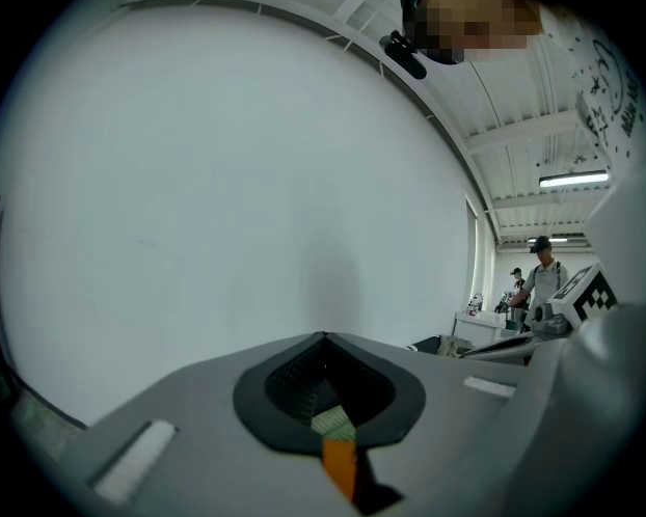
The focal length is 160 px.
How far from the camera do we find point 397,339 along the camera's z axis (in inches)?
29.24

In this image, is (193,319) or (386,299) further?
(386,299)

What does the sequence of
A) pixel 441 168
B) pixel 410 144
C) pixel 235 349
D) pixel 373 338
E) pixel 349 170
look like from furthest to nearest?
pixel 441 168, pixel 410 144, pixel 373 338, pixel 349 170, pixel 235 349

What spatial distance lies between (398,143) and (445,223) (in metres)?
0.715

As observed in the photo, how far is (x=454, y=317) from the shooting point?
3.981 ft

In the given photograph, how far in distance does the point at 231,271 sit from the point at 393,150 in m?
0.986

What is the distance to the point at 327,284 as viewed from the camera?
542mm

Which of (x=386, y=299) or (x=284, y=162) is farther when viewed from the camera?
(x=386, y=299)

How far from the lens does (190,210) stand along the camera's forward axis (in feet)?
1.105

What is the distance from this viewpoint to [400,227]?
74.3 cm

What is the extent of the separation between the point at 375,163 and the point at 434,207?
2.056ft

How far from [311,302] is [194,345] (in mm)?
376

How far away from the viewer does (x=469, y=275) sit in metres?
1.658

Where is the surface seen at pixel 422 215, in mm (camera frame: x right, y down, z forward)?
(614, -269, 858)

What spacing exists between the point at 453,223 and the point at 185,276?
5.816 ft

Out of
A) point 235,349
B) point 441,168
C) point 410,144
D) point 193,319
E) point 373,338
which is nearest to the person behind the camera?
point 193,319

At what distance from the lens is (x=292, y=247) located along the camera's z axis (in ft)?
1.576

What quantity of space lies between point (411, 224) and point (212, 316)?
970 millimetres

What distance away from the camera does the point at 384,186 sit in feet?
2.271

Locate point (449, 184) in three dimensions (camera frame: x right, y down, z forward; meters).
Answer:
(1.189, -0.705, 1.158)

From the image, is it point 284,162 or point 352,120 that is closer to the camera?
point 284,162

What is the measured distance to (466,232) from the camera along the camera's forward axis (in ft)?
4.572

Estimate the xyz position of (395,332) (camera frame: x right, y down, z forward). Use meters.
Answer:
(0.377, 0.390, 0.732)
